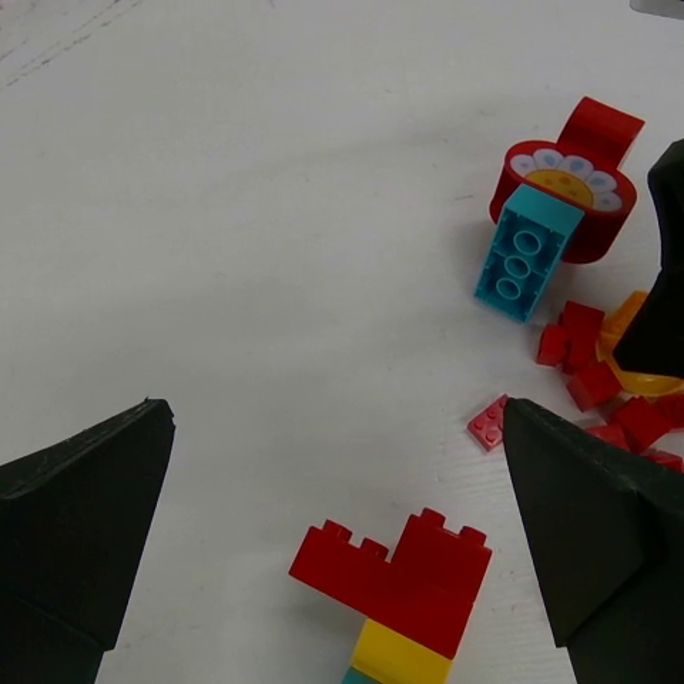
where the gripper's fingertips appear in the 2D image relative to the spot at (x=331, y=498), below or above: above
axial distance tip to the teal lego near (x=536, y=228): 114 millimeters
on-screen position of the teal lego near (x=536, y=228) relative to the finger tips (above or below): above
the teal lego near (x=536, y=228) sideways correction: 86 millimeters to the right
